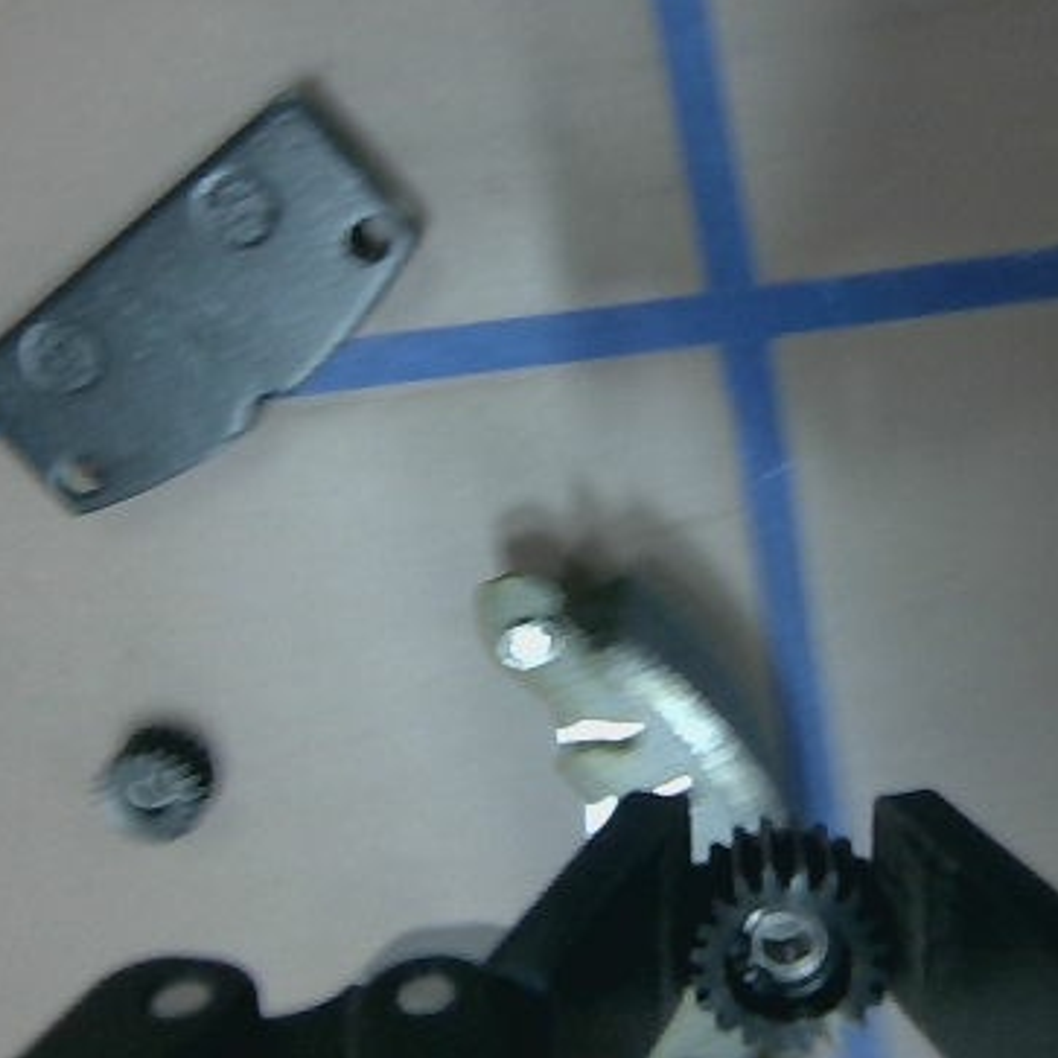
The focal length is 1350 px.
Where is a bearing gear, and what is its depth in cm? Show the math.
Pixel: (791, 957)
Opposite edges: (697, 931), (883, 949)
Size in pixels = sqrt((883 - 697)^2 + (949 - 931)^2) = 187 px
Actual size: about 2.0 cm
Distance from the camera = focal length * actual size / size in pixels = 1350 * 2.0 / 187 = 14.4 cm
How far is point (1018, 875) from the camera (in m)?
0.13
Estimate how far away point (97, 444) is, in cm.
23.9
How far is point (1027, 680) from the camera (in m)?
0.25
